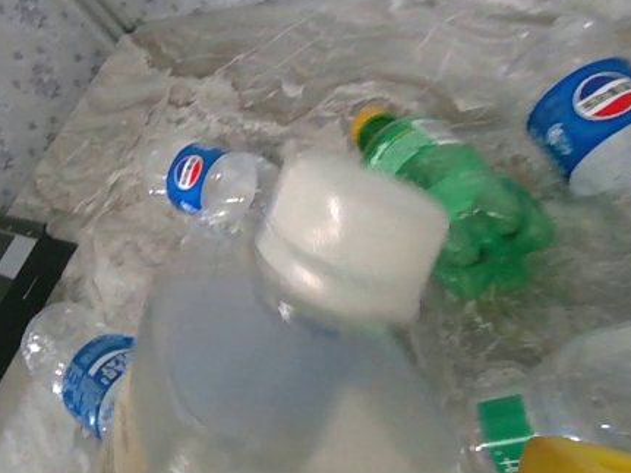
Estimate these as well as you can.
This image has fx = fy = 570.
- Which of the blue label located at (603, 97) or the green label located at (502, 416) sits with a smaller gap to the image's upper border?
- the blue label
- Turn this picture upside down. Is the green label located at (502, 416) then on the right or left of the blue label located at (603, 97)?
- right
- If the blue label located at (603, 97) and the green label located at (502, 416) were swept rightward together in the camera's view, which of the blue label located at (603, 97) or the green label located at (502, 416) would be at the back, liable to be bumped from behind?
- the green label
